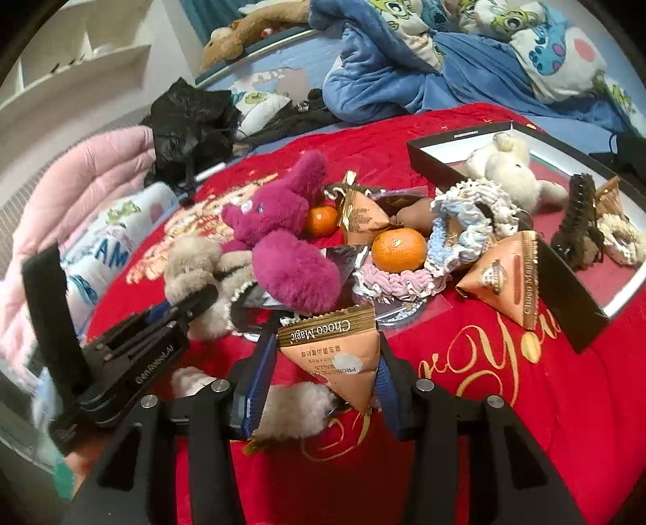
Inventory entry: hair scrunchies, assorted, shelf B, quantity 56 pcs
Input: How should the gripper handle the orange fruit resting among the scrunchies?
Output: Close the jaws gently around its sides so the skin isn't bruised or punctured.
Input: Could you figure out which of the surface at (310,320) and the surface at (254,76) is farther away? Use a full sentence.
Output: Comparing the surface at (310,320) with the surface at (254,76), the object at greater depth is the surface at (254,76).
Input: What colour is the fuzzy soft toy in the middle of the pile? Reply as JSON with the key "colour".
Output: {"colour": "magenta"}
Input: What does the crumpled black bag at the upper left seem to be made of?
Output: Thin plastic
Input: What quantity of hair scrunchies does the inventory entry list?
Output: 56 pcs
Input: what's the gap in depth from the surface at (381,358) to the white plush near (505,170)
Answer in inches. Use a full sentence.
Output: Behind the surface at (381,358), at a greater camera distance, sits the white plush near (505,170), by 1.8 in.
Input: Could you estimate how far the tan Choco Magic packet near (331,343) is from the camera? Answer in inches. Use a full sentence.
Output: The picture puts the tan Choco Magic packet near (331,343) at a depth of 3.9 in.
